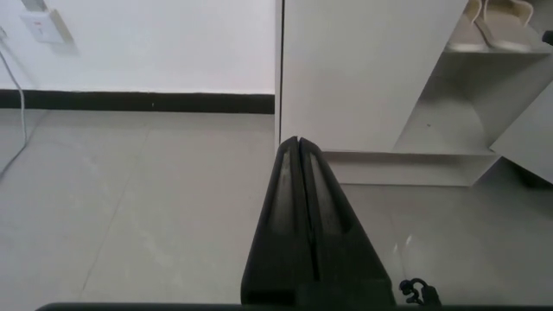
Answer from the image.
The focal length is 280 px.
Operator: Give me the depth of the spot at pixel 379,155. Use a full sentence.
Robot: The camera's distance to the spot at pixel 379,155 comes out to 801mm.
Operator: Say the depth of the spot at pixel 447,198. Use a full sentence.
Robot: By my estimate, the spot at pixel 447,198 is 768mm from the camera.
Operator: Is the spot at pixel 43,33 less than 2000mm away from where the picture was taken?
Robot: Yep.
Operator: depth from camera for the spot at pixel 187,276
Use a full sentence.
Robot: The estimated depth of the spot at pixel 187,276 from the camera is 633mm.
